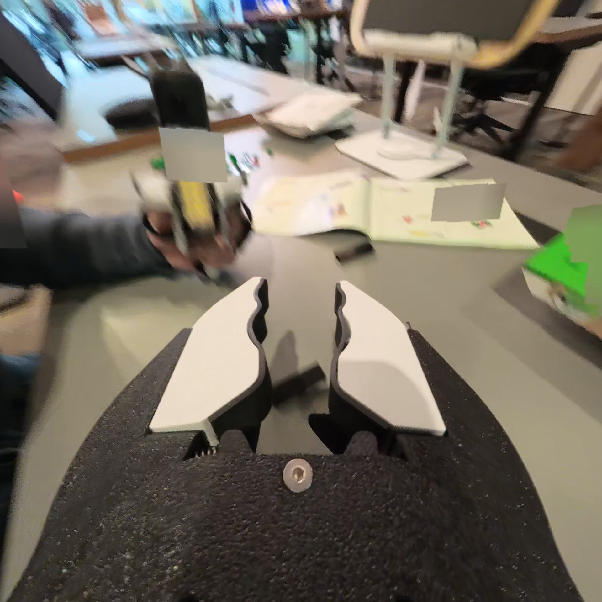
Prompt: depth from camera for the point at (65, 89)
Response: Close to 100.6 cm.

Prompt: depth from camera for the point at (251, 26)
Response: Close to 300.5 cm.

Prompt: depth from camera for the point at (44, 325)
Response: Close to 27.3 cm.

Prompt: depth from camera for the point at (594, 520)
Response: Close to 15.3 cm.

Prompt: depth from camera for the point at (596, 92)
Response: Close to 242.5 cm.

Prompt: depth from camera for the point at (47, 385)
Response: Close to 22.7 cm.

